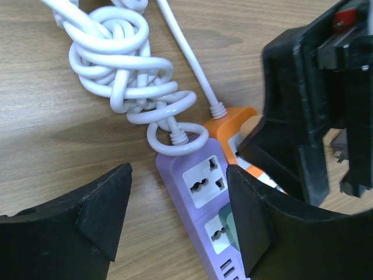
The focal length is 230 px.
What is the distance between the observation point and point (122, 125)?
18.6 cm

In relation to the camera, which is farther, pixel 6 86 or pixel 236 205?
pixel 6 86

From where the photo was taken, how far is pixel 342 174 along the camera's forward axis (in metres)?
0.324

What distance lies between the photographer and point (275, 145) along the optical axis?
148 mm

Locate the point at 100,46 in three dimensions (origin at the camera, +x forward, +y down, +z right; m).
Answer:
(0.122, -0.052, -0.047)

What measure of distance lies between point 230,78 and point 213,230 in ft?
0.477

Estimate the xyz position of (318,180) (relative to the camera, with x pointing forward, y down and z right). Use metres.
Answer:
(0.128, 0.021, 0.074)

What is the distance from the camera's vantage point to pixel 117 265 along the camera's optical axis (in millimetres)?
192

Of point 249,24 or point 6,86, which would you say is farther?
point 249,24

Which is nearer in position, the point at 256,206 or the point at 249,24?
the point at 256,206

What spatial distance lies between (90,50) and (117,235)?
0.331 ft

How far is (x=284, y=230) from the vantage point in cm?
6.3

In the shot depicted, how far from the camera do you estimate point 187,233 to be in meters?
0.220

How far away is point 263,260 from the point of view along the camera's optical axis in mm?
82

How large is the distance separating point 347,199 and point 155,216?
297mm

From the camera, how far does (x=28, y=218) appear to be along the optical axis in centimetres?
6.2

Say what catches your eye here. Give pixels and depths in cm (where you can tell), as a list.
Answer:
- green plug (230, 224)
- purple power strip (201, 180): 18.4 cm

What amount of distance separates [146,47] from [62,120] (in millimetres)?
82
